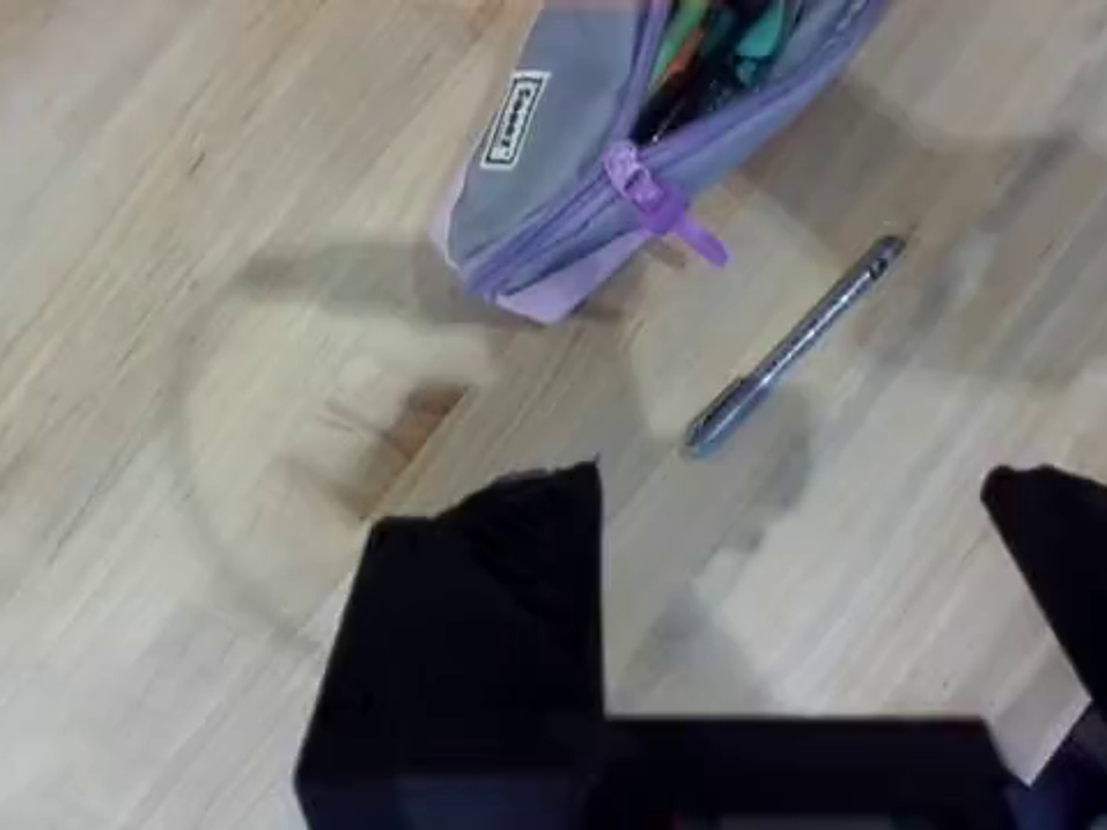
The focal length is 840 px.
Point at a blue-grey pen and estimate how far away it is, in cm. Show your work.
Location: (799, 346)
Opposite edges: (688, 450), (900, 238)
Size in pixels = √((900 − 688)² + (450 − 238)²) = 300 px
True size ≈ 14.3 cm
Depth = focal length × true size / size in pixels = 840 × 14.3 / 300 = 40.0 cm
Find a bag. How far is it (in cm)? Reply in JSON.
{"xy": [563, 160], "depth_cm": 29.6}
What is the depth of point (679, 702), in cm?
40.7
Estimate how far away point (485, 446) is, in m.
0.381
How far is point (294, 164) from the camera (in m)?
0.358
